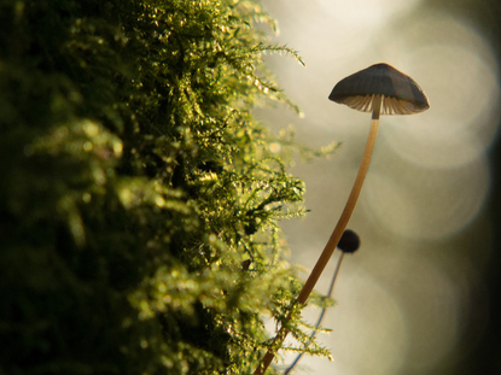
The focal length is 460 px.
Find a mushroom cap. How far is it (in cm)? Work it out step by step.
Position in the image: (380, 91)
Edges: (333, 87), (426, 98)
Apparent size = √((426 − 333)² + (98 − 87)²) = 94 px
Physical size ≈ 1.2 cm
Depth = focal length × physical size / apparent size = 460 × 1.2 / 94 = 5.9 cm
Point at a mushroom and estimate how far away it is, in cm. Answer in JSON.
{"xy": [376, 101], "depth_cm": 6.4}
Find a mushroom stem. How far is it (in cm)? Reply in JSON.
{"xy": [330, 244], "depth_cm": 5.3}
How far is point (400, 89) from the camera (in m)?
0.059
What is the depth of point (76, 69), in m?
0.040
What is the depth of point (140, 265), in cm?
3.7
